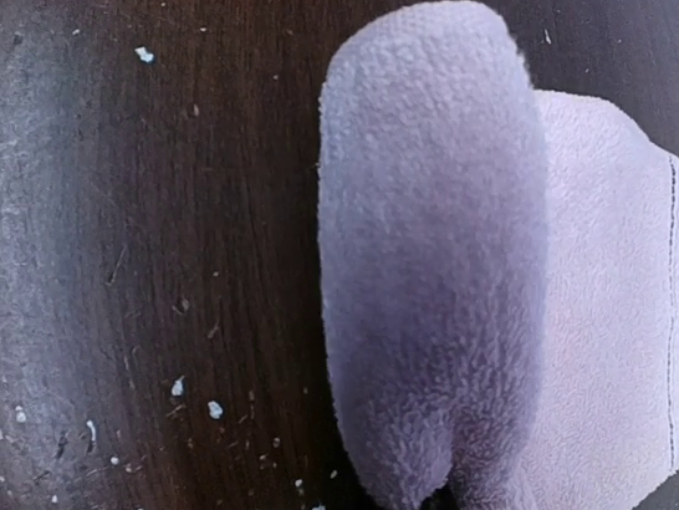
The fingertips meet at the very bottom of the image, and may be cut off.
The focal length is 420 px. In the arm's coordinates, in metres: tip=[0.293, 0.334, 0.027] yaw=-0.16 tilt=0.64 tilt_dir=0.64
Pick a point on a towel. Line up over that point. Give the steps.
Towel: at (460, 176)
Where the gripper would land: (381, 464)
Offset right in the picture ≈ -0.006 m (measured parallel to the ground, though from here the point appears right of the landing spot)
Offset up in the picture ≈ 0.066 m
Picture right, in the arm's axes = (cos(yaw), sin(yaw)) = (cos(-0.16), sin(-0.16)) = (0.987, -0.159)
Picture up, in the arm's axes = (-sin(yaw), cos(yaw)) = (0.159, 0.987)
Move = offset right × picture right + offset up × picture up = -0.006 × (0.987, -0.159) + 0.066 × (0.159, 0.987) = (0.005, 0.066) m
Goal = tip + move = (0.293, 0.334) + (0.005, 0.066) = (0.298, 0.400) m
Distance to move = √(0.005² + 0.066²) = 0.066 m
Lined up before moving (within 0.02 m)? 0.066 ≥ 0.02, so no
